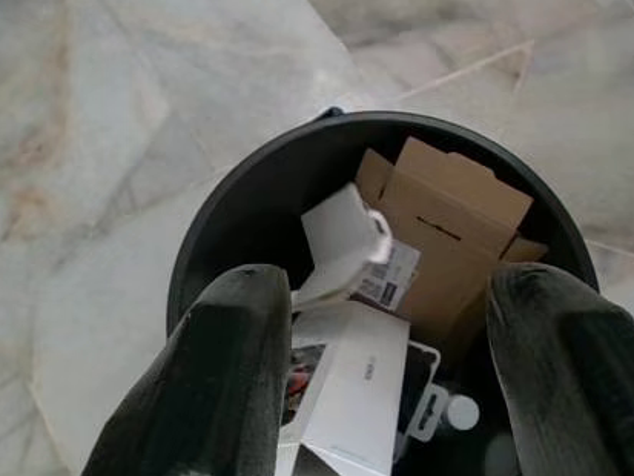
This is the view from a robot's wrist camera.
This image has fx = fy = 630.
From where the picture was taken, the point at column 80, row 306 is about 74 cm away.
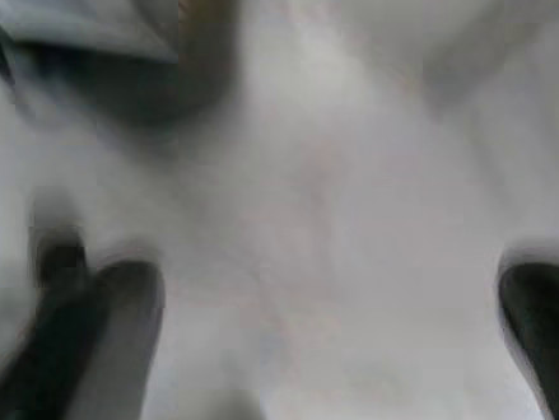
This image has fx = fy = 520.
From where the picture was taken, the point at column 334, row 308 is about 65 cm away.
